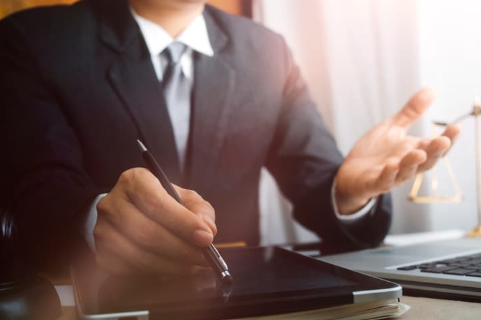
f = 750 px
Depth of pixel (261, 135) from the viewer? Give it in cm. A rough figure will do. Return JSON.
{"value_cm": 114}
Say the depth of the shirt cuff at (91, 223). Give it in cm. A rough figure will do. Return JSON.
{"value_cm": 72}
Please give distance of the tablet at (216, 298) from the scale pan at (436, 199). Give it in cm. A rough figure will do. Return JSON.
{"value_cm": 61}
